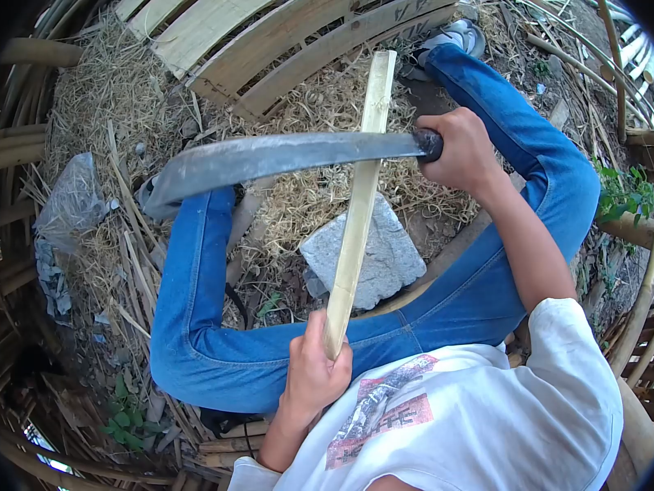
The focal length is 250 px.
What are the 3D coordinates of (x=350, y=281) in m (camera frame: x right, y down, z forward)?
(0.024, 0.038, 0.262)

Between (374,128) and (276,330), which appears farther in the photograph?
(276,330)

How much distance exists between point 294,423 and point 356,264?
0.215m

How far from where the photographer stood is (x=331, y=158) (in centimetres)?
20.0

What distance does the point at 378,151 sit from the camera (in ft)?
0.712

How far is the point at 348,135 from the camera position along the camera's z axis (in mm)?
217

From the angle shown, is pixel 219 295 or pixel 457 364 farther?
pixel 219 295

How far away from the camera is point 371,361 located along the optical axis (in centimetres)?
36.7

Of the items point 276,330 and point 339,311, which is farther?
point 276,330

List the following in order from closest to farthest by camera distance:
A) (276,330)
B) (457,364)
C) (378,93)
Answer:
(378,93), (457,364), (276,330)

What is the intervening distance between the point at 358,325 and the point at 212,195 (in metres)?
0.369

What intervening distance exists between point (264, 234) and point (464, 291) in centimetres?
41.4

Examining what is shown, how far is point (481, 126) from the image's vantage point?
22.3cm

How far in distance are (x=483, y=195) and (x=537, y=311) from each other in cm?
15.9

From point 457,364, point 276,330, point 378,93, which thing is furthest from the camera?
point 276,330

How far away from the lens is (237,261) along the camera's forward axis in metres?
0.568

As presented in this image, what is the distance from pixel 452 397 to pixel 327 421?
16.8 cm

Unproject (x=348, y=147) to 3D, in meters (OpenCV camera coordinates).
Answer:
(0.019, -0.086, 0.211)

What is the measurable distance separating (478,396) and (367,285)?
0.334 m

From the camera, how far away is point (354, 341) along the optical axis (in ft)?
1.238

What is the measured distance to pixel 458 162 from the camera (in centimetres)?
22.8

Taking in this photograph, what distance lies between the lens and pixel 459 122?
8.21 inches

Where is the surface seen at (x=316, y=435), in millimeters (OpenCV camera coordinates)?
(-14, 244, 255)
